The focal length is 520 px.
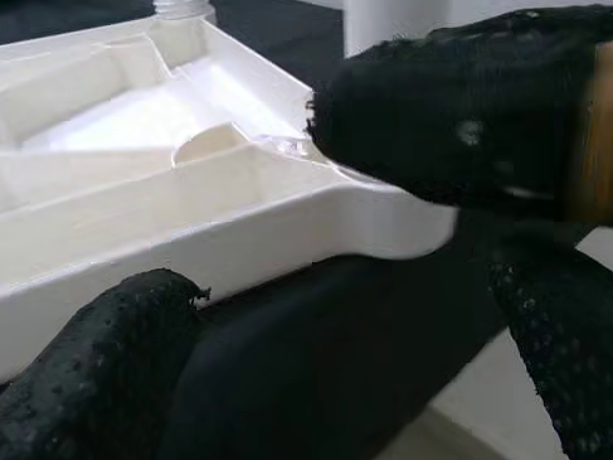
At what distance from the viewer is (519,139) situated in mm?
63

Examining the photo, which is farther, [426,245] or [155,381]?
[426,245]

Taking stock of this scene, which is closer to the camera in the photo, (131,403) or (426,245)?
(131,403)

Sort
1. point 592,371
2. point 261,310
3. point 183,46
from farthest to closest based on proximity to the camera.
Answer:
point 183,46 → point 261,310 → point 592,371

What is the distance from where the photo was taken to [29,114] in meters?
0.31

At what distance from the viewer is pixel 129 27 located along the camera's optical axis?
37.7cm

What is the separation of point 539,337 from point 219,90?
1.030ft

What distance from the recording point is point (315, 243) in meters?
0.19

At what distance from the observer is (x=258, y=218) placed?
0.17 metres

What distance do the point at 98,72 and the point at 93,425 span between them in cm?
33.3

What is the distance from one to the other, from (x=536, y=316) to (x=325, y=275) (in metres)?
0.11

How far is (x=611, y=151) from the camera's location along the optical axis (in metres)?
0.06

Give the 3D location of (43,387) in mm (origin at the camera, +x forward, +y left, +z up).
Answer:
(62, 32, -19)

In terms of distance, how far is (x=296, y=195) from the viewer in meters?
0.18

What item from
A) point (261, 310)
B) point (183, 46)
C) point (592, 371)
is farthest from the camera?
point (183, 46)

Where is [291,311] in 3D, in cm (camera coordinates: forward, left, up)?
(17.7, 0.5, -2.8)

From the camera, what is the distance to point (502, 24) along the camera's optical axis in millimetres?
69

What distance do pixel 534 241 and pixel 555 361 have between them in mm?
25

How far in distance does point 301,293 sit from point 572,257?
0.361ft

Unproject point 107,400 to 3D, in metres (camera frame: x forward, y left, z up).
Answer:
(0.065, 0.025, -0.022)

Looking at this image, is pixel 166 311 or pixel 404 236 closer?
pixel 166 311

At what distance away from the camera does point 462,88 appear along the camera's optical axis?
0.212 ft

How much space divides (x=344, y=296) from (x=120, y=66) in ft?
0.85
